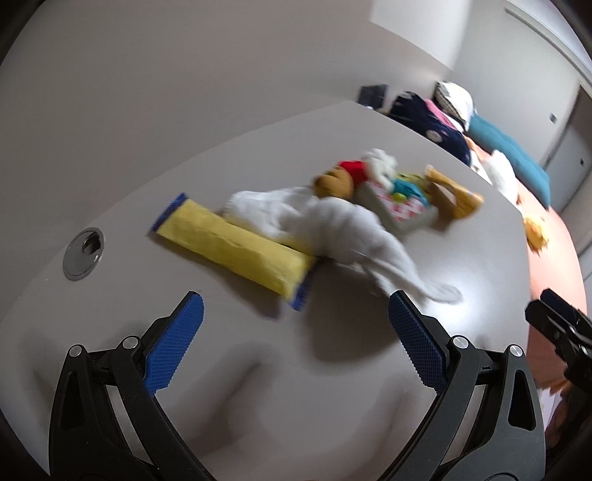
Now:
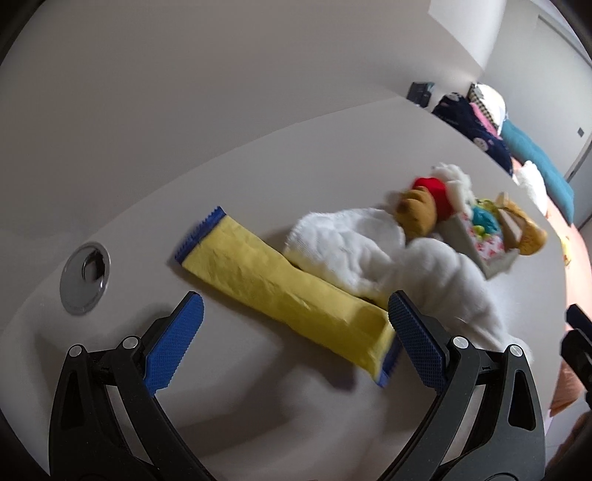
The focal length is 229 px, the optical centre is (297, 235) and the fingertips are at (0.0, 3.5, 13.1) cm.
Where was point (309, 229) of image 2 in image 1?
[241, 200]
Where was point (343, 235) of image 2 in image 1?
[267, 203]
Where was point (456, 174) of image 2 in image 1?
[377, 155]
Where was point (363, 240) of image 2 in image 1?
[282, 205]
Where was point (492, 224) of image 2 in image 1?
[413, 191]
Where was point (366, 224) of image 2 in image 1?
[291, 198]
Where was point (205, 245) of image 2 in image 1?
[172, 217]
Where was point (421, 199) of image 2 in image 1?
[335, 174]
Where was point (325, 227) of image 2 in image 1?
[253, 198]
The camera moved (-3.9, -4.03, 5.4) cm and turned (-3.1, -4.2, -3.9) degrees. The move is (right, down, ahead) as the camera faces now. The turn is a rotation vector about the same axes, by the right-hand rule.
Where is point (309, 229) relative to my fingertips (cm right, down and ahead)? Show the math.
Match in image 1: (241, 200)
Lens distortion: small
With the camera's turn undone = (241, 200) rotated by (3.1, 4.2, 3.9) degrees = (261, 185)
Parallax in x = 261 - 309 = -48 px
Pixels from centre = 261 - 297 = -36 px
Depth = (focal length · move right - pixels from centre · move ahead) / parallax = (229 · (-3.9) - (-36) · 5.4) / (-48) = (-893.1 - (-194.4)) / (-48) = -698.7 / (-48) = 14.6 cm
Right of the camera = (x - centre x) · depth / focal length = (309 - 297) · 14.6 / 229 = 0.8 cm
Down from the camera = (y - centre y) · depth / focal length = (229 - 235) · 14.6 / 229 = -0.4 cm
From the fingertips = (right, down, depth) - fingertips = (0.8, -0.4, 14.6) - (0.0, 3.5, 13.1) = (0.8, -3.9, 1.5) cm
Would closing now pinch that exact spot? no
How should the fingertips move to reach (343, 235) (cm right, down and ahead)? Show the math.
Match in image 1: (267, 203)
Lens distortion: small
With the camera's turn undone = (267, 203) rotated by (3.1, 4.2, 3.9) degrees = (286, 189)
Parallax in x = 286 - 343 = -57 px
Pixels from centre = 286 - 297 = -11 px
Depth = (focal length · move right - pixels from centre · move ahead) / parallax = (229 · (-3.9) - (-11) · 5.4) / (-57) = (-893.1 - (-59.4)) / (-57) = -833.7 / (-57) = 14.6 cm
Right of the camera = (x - centre x) · depth / focal length = (343 - 297) · 14.6 / 229 = 2.9 cm
Down from the camera = (y - centre y) · depth / focal length = (235 - 235) · 14.6 / 229 = 0.0 cm
From the fingertips = (right, down, depth) - fingertips = (2.9, 0.0, 14.6) - (0.0, 3.5, 13.1) = (2.9, -3.5, 1.5) cm
Would closing now pinch that exact spot? no
